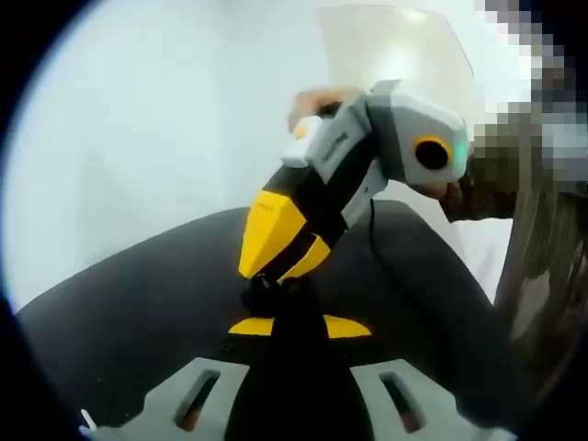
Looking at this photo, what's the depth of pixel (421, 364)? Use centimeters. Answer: roughly 7cm
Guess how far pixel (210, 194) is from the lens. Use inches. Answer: roughly 27in
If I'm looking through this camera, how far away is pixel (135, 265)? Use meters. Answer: roughly 0.26m
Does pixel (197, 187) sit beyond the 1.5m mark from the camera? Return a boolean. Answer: false
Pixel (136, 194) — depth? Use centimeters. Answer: roughly 42cm
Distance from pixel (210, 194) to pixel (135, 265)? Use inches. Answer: roughly 19in
